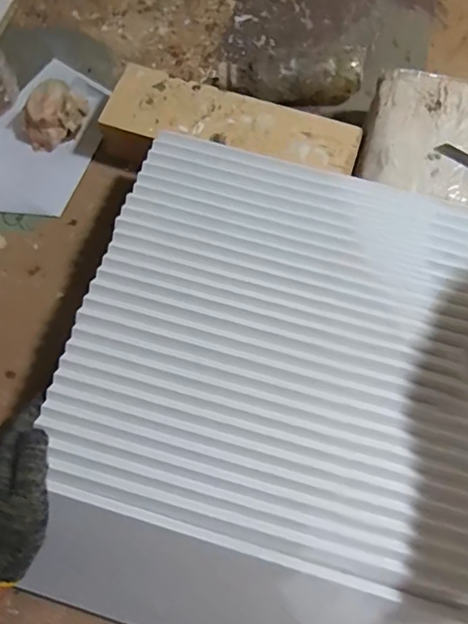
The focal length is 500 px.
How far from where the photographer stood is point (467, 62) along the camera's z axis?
77.1 cm

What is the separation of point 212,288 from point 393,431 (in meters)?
0.24

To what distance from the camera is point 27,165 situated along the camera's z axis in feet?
2.32

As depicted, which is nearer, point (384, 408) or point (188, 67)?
point (384, 408)

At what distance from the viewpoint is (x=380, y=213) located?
1.911ft

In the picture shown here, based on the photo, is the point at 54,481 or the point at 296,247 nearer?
the point at 54,481

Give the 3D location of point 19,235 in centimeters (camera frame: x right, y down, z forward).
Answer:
(-28.9, -10.4, 66.9)

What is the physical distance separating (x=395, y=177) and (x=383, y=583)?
1.439 feet

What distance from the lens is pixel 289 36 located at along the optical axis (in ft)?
2.62

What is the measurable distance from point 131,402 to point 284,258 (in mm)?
232

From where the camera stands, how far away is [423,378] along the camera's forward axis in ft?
1.68

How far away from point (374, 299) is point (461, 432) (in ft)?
0.53

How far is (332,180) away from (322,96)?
0.22 meters

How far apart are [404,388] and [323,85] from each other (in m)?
0.46

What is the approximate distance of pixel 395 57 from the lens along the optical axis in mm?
786

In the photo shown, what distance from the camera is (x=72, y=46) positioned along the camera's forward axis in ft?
2.55

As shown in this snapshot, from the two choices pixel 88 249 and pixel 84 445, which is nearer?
pixel 84 445

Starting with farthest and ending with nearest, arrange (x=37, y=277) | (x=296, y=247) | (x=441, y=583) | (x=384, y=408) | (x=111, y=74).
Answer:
(x=111, y=74) → (x=37, y=277) → (x=296, y=247) → (x=384, y=408) → (x=441, y=583)

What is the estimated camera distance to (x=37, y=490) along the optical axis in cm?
44.7

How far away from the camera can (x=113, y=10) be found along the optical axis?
79.1 centimetres

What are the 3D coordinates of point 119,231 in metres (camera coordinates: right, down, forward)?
(-0.129, -0.092, 0.558)

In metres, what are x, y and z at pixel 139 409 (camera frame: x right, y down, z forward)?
(-0.096, 0.099, 0.511)

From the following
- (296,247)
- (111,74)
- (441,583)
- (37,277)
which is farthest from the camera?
(111,74)
